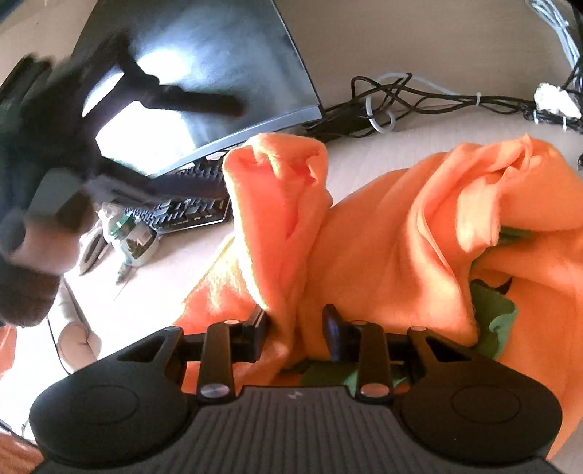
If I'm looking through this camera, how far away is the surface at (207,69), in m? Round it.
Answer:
0.29 metres
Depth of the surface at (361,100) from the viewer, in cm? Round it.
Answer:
40 centimetres
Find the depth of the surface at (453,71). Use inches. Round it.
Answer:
11 inches
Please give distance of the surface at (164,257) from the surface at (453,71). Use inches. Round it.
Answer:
23 inches
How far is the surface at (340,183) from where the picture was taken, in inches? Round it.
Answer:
15 inches
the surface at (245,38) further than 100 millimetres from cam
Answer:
yes
